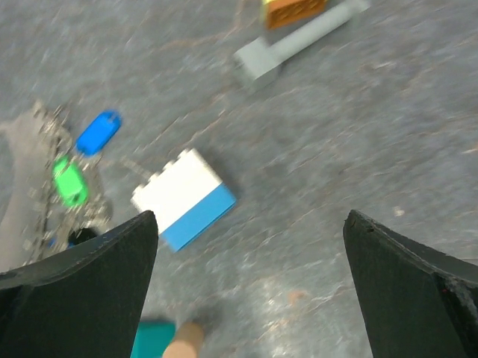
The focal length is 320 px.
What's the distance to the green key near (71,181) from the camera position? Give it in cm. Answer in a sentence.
Relative to the camera, the green key near (71,181) sits at a depth of 28.9 cm.
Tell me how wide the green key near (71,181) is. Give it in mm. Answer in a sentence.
To fit around the green key near (71,181), the fingers should spread 26 mm.
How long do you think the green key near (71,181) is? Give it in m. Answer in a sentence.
The longest measurement of the green key near (71,181) is around 0.049 m.
